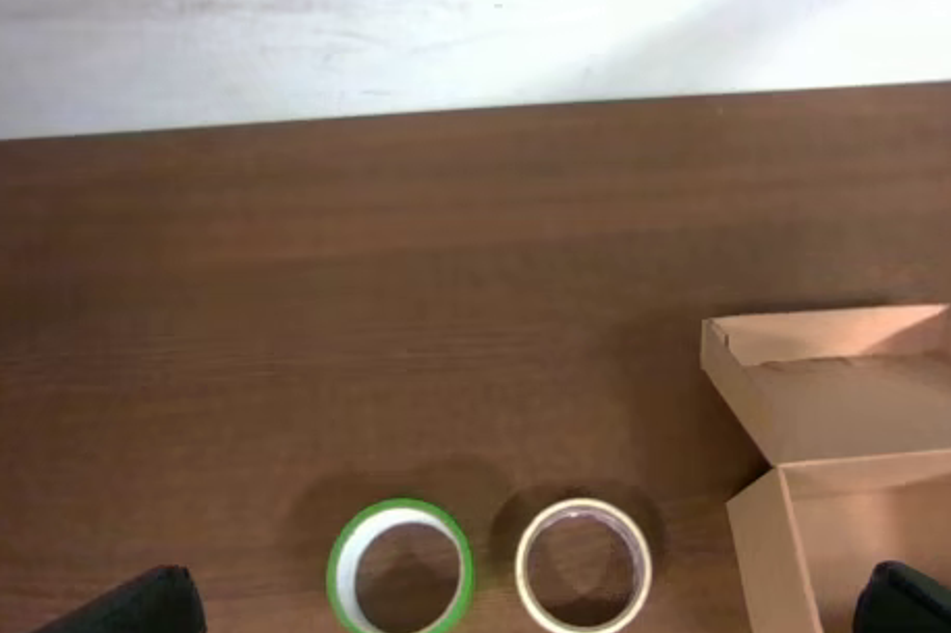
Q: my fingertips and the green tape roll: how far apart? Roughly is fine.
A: 36 cm.
